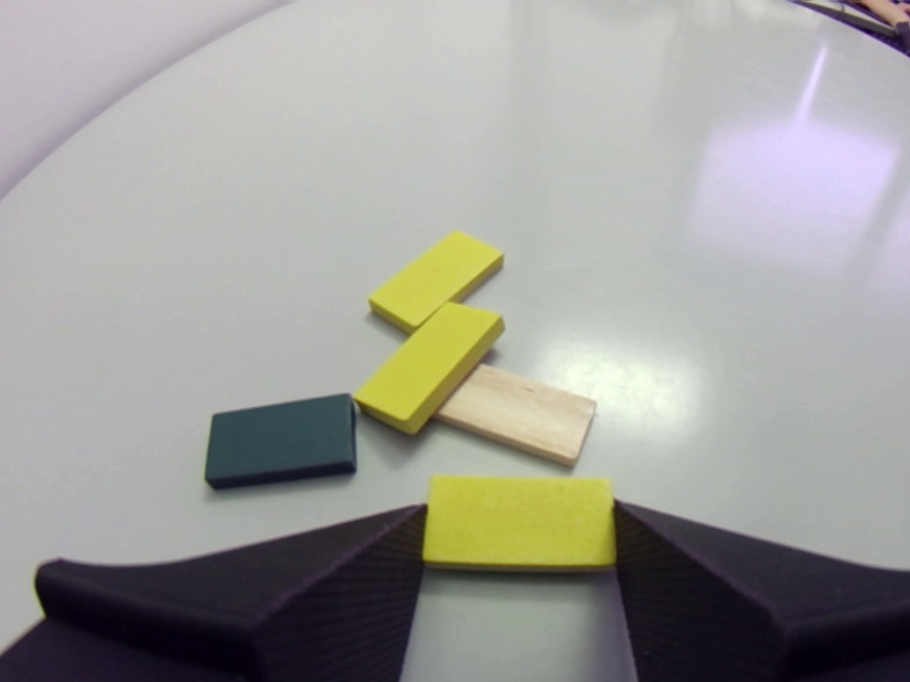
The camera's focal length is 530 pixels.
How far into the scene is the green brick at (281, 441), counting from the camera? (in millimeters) 125 millimeters
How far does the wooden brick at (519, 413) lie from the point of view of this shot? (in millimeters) 133 millimeters
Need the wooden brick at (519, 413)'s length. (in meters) 0.035 meters
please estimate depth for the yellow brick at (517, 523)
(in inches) 5.6 inches
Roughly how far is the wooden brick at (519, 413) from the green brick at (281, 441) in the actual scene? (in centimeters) 6.2 centimeters
